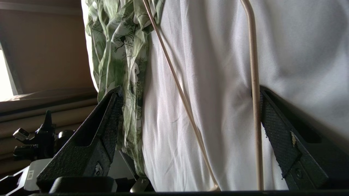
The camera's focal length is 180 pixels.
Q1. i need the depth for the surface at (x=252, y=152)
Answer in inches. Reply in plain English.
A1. The distance between the camera and the surface at (x=252, y=152) comes out to 4.9 inches.

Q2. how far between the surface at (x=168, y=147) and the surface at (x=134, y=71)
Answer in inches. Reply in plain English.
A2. distance from the surface at (x=168, y=147) to the surface at (x=134, y=71) is roughly 5.1 inches

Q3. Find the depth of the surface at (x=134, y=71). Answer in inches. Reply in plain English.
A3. Relative to the camera, the surface at (x=134, y=71) sits at a depth of 10.8 inches.

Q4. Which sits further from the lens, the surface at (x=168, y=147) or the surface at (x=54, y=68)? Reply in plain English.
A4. Measured from the camera, the farther of the surface at (x=54, y=68) and the surface at (x=168, y=147) is the surface at (x=54, y=68).

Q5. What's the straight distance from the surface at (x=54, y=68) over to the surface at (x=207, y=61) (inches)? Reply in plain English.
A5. The estimated distance from the surface at (x=207, y=61) to the surface at (x=54, y=68) is 68.4 inches.

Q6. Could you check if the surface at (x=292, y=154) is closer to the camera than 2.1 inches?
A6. no

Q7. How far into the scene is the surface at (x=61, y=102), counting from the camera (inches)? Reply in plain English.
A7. The surface at (x=61, y=102) appears at a camera distance of 57.5 inches.

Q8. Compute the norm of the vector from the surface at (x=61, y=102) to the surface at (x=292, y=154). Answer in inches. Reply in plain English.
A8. The surface at (x=61, y=102) and the surface at (x=292, y=154) are 67.5 inches apart.

